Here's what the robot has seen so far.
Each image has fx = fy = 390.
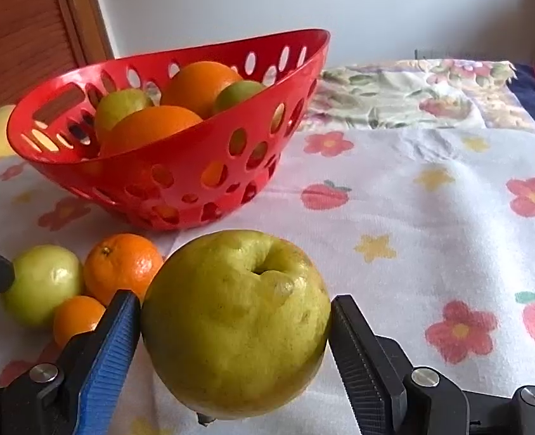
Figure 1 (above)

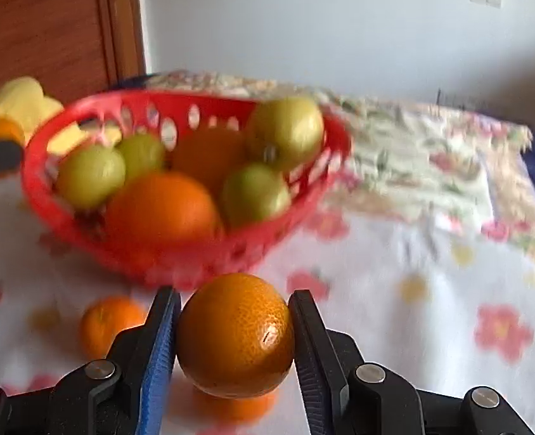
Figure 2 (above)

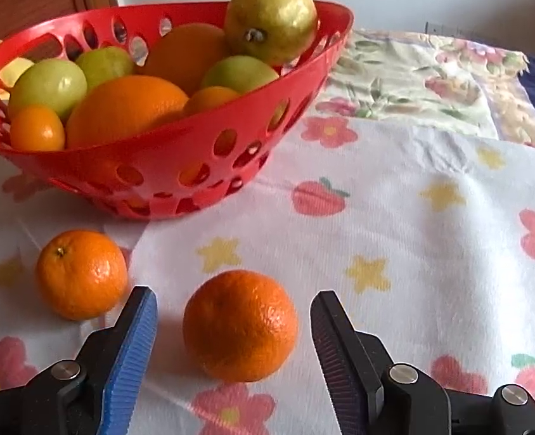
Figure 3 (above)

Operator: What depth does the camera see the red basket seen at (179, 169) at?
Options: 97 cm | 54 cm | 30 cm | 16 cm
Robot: 16 cm
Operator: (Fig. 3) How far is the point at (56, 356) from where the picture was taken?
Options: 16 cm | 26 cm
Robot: 16 cm
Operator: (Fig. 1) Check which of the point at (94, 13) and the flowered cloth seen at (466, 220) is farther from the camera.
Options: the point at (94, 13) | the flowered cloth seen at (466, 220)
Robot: the point at (94, 13)
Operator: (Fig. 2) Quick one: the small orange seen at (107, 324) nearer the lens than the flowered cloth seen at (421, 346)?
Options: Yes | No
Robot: Yes
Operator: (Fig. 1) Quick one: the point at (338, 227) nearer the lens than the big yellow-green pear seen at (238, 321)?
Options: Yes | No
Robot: No
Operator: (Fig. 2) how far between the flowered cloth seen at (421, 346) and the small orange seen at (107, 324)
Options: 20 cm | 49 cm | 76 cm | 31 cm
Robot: 20 cm
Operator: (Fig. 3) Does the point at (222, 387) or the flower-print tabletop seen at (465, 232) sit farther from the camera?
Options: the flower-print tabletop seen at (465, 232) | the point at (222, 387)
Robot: the flower-print tabletop seen at (465, 232)
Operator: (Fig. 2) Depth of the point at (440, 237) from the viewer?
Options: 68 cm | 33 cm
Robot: 33 cm
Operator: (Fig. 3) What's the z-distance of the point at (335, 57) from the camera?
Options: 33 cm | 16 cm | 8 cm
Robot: 16 cm
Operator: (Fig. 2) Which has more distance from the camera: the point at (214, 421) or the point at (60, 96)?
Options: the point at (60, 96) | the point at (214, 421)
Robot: the point at (60, 96)
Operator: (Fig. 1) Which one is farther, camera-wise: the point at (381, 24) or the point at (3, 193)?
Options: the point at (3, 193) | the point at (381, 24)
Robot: the point at (381, 24)
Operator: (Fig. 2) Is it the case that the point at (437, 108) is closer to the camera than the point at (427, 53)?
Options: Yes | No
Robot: Yes
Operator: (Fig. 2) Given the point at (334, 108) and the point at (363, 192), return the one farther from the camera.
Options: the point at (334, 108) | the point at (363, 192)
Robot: the point at (334, 108)
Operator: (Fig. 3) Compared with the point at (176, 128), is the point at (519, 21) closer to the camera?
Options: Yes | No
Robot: No
